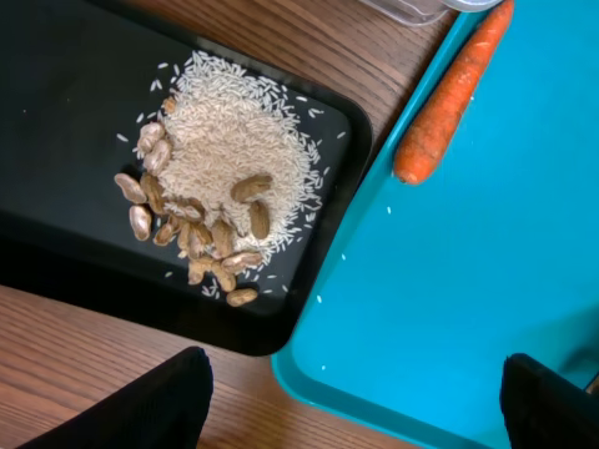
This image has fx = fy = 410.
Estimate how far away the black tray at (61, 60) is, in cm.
26.0
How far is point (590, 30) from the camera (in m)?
0.27
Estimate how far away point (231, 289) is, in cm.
29.9
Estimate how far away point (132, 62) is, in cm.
24.9
